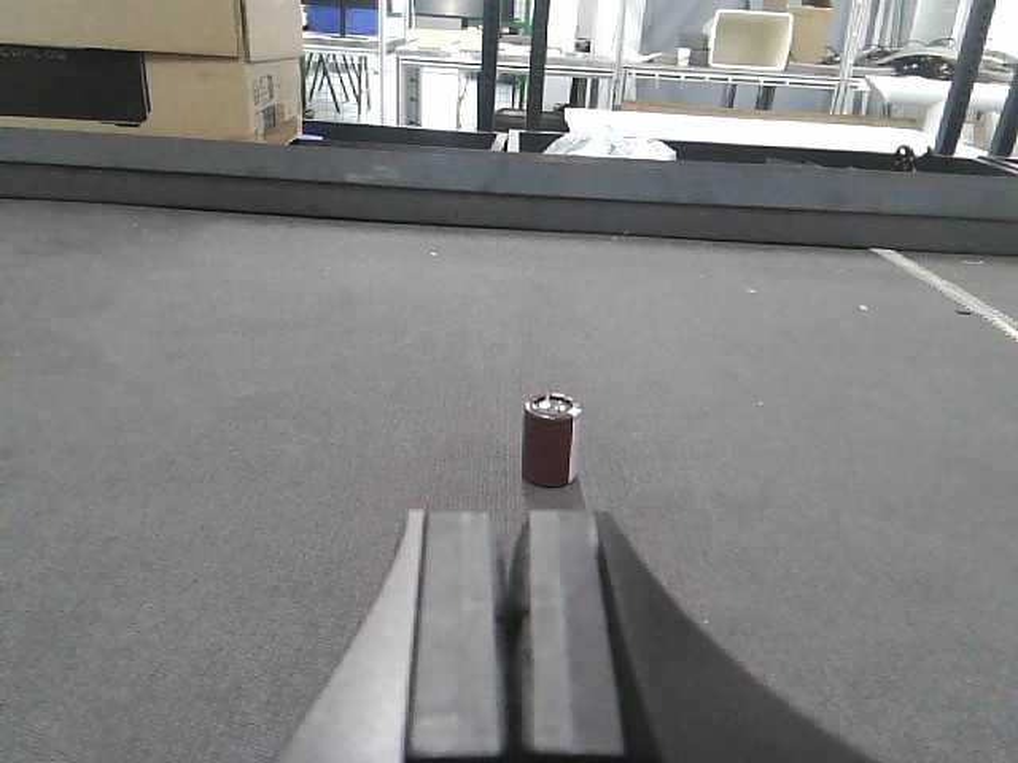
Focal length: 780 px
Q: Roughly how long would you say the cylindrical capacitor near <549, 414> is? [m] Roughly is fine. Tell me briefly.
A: The length of the cylindrical capacitor near <549, 414> is about 0.05m.
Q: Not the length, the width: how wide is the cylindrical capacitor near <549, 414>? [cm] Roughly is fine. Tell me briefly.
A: The cylindrical capacitor near <549, 414> has a width of 3cm.
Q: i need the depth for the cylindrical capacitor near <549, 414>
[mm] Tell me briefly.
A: Along the camera's viewing axis, the cylindrical capacitor near <549, 414> is 397mm out.
